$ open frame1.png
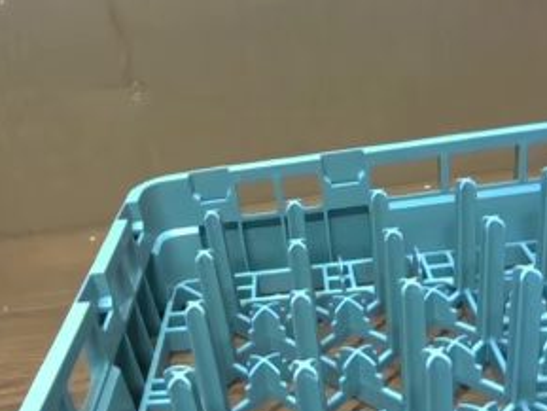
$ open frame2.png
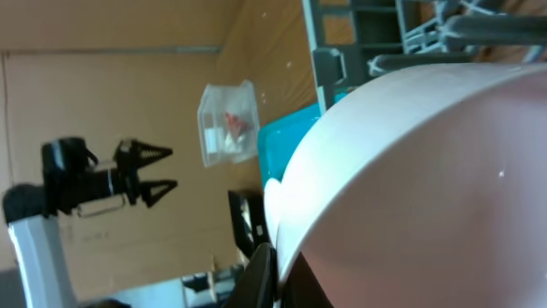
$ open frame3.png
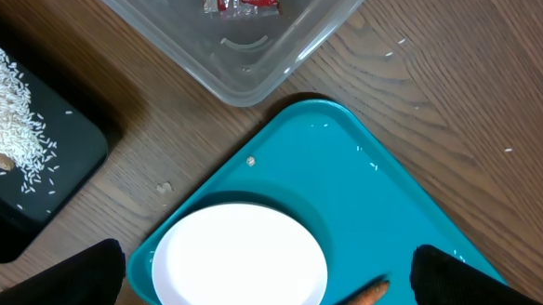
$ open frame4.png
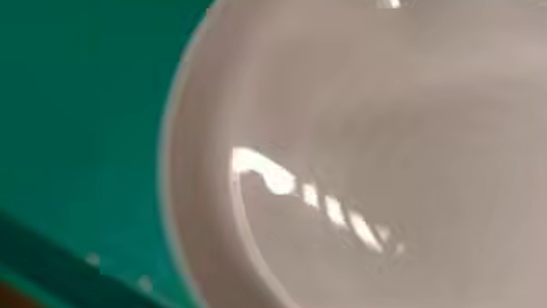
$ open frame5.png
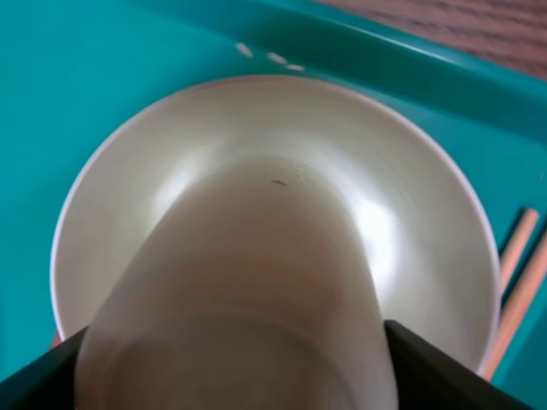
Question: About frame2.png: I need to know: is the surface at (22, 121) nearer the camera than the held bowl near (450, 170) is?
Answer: No

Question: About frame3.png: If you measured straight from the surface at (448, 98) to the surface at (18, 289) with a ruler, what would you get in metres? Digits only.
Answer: 0.329

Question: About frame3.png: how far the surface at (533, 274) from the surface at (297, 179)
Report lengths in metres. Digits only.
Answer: 0.320

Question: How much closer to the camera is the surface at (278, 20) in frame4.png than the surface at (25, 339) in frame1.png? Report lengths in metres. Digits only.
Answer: 0.307

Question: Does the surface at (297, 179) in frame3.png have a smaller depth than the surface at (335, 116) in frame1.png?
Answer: Yes

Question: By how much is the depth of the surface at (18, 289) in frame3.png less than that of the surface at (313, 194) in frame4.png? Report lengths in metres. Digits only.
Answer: 0.114

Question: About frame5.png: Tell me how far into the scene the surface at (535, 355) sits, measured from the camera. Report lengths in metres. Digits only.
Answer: 0.149

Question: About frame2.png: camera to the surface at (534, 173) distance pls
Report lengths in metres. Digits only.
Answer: 0.122

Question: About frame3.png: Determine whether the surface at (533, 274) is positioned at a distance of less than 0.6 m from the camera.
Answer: Yes

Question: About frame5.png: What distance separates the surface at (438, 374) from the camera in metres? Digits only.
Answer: 0.068

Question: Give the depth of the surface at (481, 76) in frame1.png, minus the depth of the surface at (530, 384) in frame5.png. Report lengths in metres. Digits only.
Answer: 0.433

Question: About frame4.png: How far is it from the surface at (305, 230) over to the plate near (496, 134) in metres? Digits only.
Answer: 0.069

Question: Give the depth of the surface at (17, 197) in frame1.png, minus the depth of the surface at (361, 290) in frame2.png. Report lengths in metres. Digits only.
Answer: 0.490

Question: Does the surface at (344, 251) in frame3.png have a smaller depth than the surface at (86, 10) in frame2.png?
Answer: Yes

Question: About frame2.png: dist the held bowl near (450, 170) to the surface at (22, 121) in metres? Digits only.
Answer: 1.231

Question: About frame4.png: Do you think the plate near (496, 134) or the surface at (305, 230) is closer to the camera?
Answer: plate near (496, 134)

